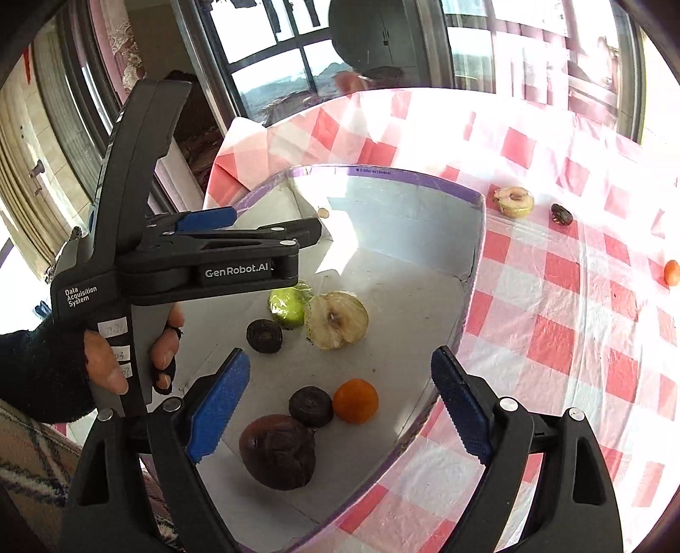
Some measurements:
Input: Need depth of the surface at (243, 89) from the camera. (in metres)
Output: That's 1.927 m.
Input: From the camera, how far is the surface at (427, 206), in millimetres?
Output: It's roughly 245 mm from the lens.
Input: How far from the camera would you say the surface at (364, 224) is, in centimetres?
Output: 31.7 cm, roughly.
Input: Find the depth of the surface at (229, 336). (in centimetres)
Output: About 30.9 cm.
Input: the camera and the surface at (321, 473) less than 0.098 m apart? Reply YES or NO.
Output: NO
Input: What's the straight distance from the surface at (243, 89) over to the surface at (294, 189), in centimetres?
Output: About 256.5 cm apart.
